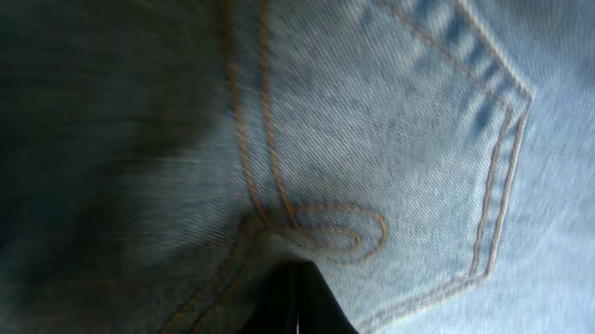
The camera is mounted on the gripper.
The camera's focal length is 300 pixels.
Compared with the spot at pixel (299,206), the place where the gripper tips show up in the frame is lower.
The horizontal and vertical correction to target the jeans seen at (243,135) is 0.01 m left and 0.05 m up.
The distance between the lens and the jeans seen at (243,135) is 0.08 m.
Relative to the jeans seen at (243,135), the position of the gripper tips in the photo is lower.
